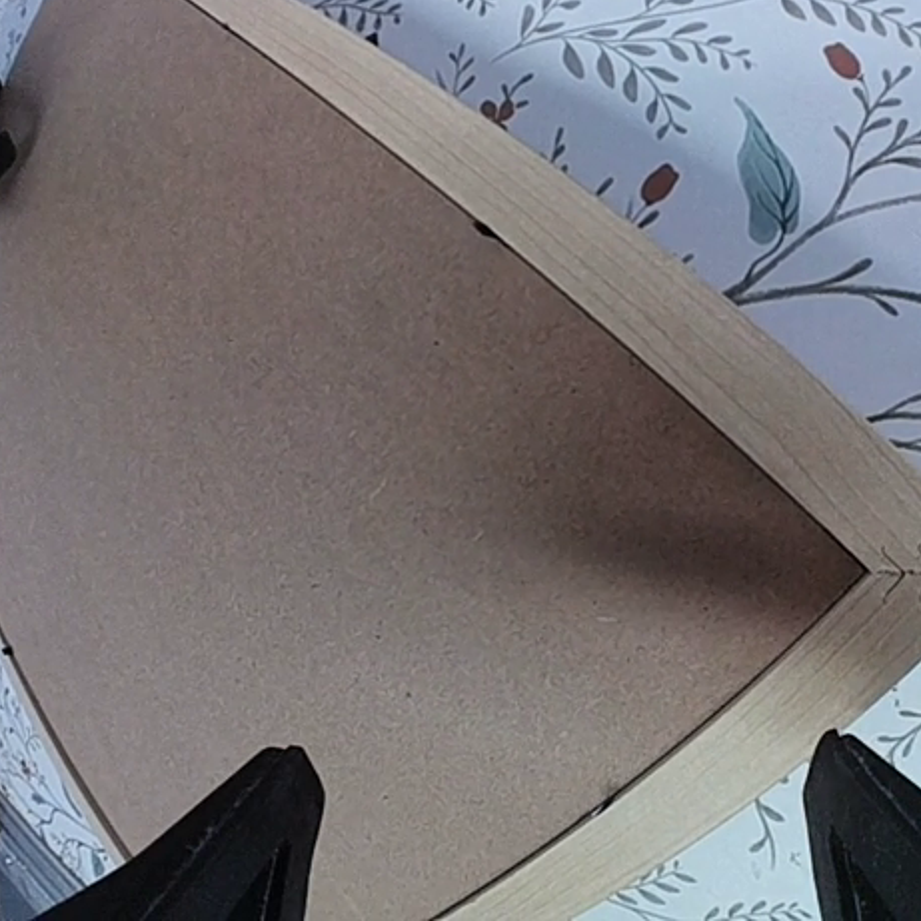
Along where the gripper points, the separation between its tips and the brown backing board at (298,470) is 3.2 inches.
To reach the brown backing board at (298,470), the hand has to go left.
